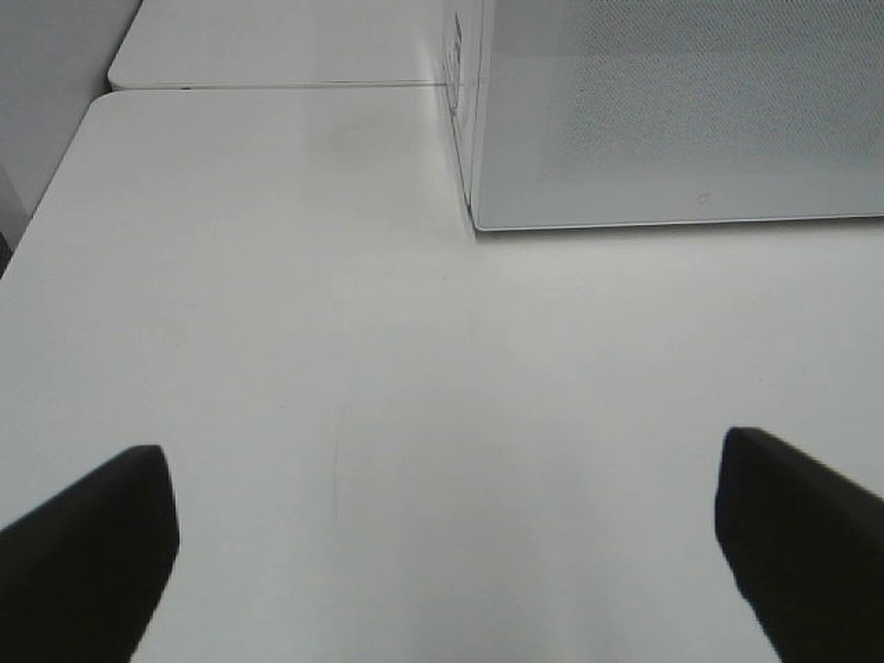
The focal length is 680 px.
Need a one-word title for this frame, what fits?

Empty

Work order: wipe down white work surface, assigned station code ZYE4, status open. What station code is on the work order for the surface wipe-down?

The station code is ZYE4.

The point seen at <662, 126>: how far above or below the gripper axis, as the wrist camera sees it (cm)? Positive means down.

-1.7

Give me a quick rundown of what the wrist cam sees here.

A mostly bare white surface fills the view, with a grey panel that has a fine dotted texture standing at the upper right. Two dark gripper fingers poke in at the bottom left and bottom right corners. There's nothing between the fingers.

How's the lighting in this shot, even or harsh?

The lighting is soft and fairly even, with no harsh shadows.

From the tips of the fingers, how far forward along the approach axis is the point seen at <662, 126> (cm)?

38.6

